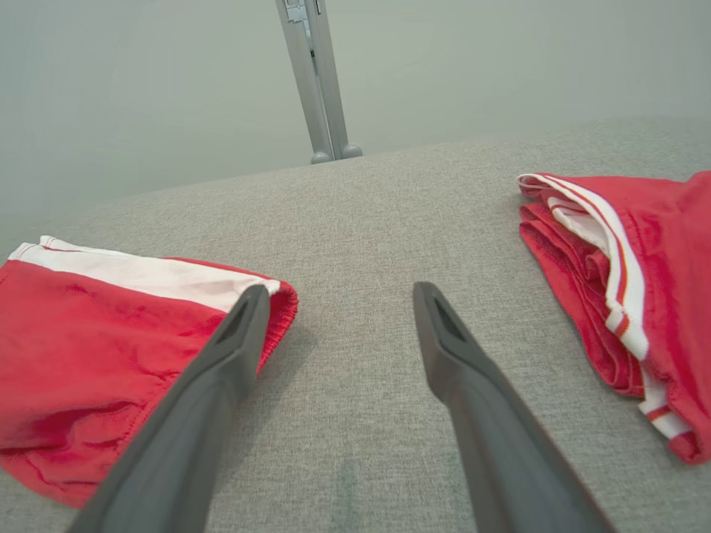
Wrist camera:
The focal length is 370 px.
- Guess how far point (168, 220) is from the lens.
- 13.3 inches
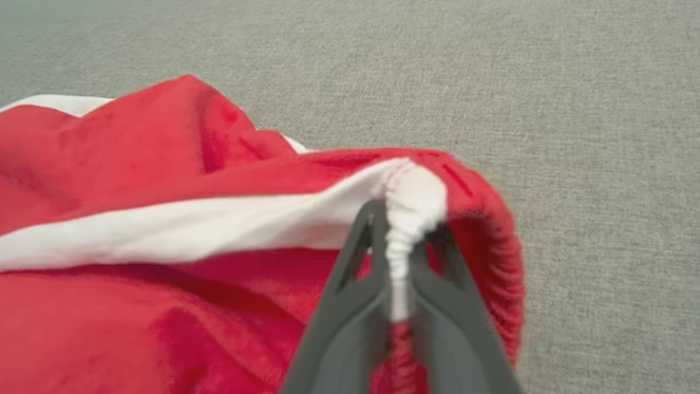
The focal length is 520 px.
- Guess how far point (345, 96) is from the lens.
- 9.7 inches
